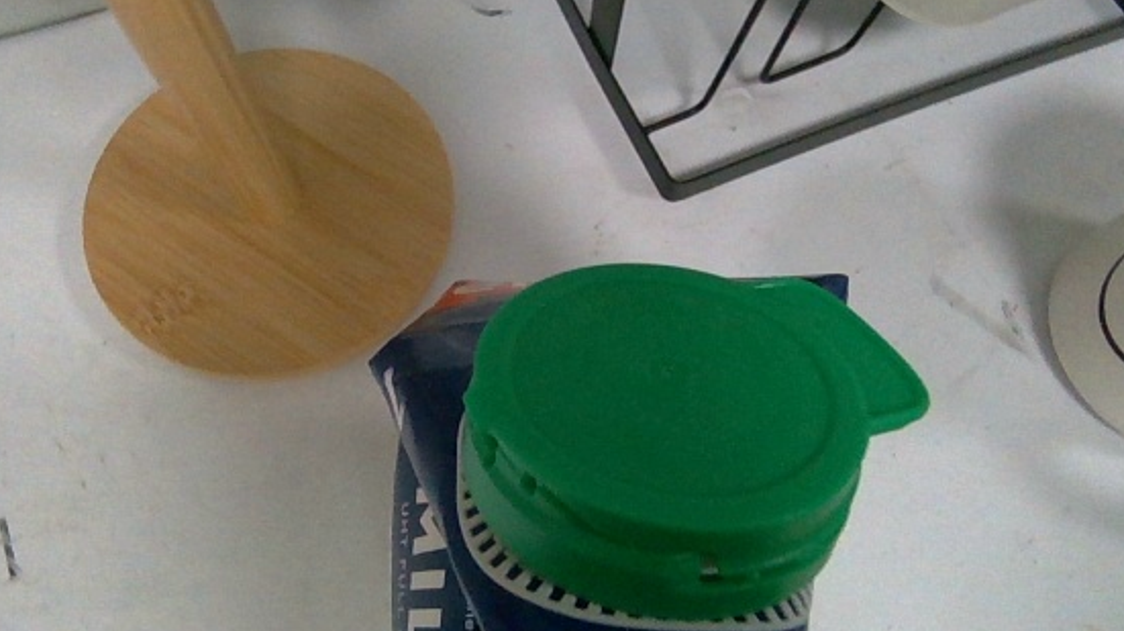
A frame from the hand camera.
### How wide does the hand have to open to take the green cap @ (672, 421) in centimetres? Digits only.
3.0

